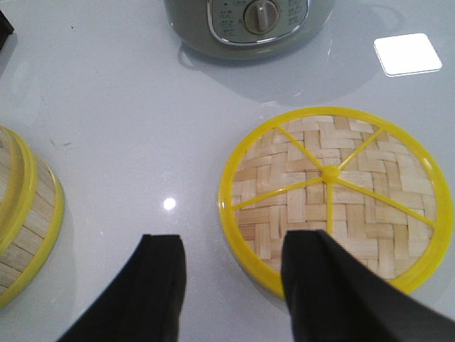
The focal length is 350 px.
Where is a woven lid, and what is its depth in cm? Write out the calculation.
Position in the image: (338, 171)
Edges: (219, 203), (449, 197)
Size in pixels = sqrt((449 - 219)^2 + (203 - 197)^2) = 230 px
Real size ≈ 21.3 cm
Depth = focal length * real size / size in pixels = 350 * 21.3 / 230 = 32.4 cm
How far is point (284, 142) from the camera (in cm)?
37.2
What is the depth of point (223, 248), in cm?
34.7
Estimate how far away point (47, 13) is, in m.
0.643
